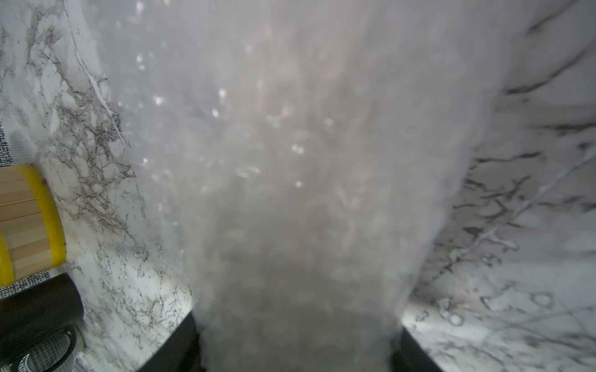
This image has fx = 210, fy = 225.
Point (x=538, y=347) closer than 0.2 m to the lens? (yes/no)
Yes
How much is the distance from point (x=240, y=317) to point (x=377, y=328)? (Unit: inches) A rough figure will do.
Close to 4 in.
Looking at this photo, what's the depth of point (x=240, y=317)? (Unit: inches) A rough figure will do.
Point (x=240, y=317) sits about 5 in away.
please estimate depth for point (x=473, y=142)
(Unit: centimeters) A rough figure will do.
Roughly 7 cm.
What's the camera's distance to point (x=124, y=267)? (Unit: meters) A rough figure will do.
Point (x=124, y=267) sits about 0.23 m away.
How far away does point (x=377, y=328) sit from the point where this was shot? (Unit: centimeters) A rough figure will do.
It's roughly 7 cm from the lens.
